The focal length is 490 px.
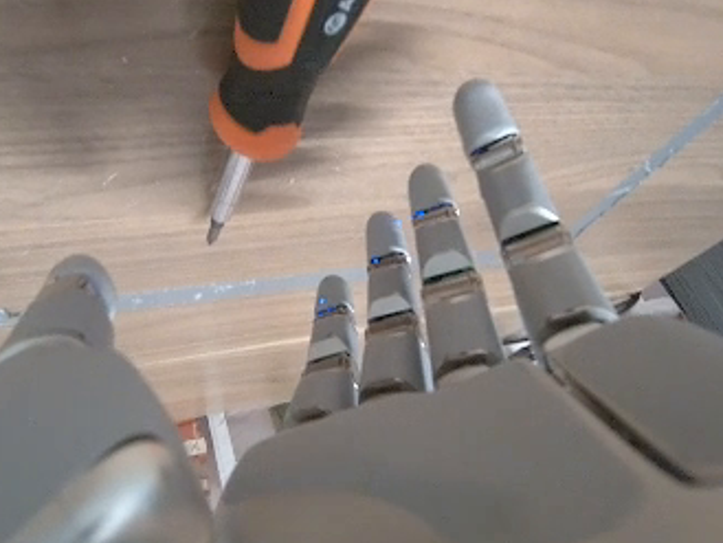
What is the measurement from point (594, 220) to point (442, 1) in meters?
0.26

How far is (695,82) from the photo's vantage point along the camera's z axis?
0.28m

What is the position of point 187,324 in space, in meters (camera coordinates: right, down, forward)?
(-0.121, 0.034, 0.322)

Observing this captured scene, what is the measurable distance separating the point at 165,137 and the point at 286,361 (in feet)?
0.97

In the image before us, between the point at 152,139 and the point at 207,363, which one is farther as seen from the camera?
the point at 207,363

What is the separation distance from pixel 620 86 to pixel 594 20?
5.6cm

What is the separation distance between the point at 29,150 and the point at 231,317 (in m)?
0.19

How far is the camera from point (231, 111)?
154 millimetres

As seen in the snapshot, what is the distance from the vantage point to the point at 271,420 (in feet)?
1.77

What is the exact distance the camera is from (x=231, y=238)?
0.25 m

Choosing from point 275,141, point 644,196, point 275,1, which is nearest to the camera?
point 275,1

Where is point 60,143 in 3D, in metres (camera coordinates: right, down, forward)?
(-0.112, -0.044, 0.164)

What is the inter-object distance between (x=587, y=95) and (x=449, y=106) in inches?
3.01

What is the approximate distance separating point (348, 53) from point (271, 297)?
182mm

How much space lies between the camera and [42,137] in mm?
159

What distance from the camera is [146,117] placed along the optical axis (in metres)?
0.17

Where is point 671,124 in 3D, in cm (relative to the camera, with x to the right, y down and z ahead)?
(16.9, -7.6, 31.1)

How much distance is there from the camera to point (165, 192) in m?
0.21

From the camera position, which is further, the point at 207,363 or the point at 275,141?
the point at 207,363

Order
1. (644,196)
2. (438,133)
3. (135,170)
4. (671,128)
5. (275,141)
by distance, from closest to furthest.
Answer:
1. (275,141)
2. (135,170)
3. (438,133)
4. (671,128)
5. (644,196)

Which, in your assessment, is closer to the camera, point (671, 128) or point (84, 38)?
point (84, 38)

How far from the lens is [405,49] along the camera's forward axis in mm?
191

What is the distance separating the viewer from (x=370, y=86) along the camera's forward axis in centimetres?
20.0
